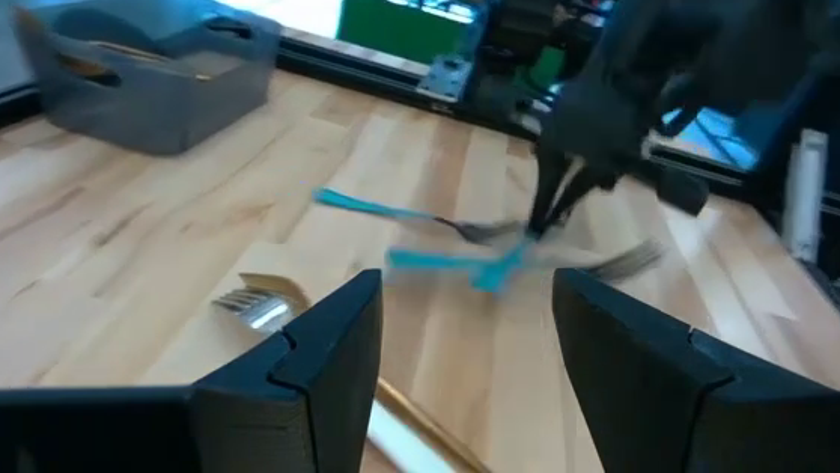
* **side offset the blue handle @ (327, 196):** 9.2 cm left.
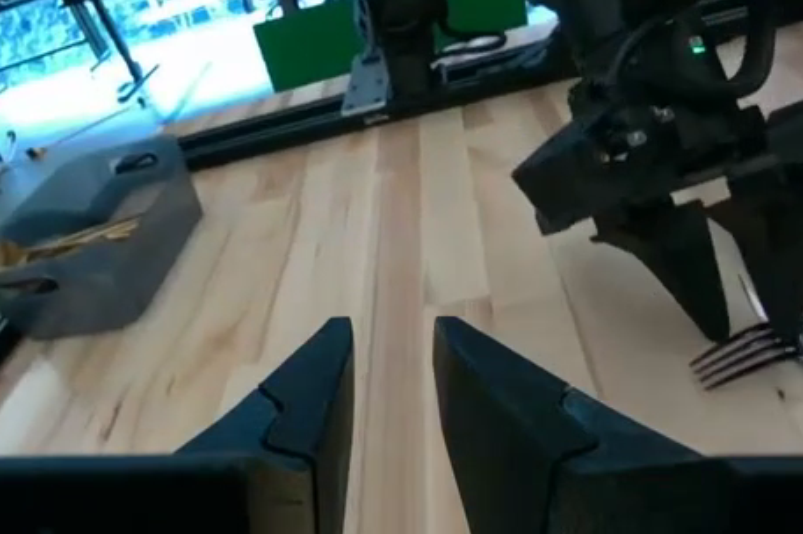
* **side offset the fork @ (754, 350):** 19.1 cm right.
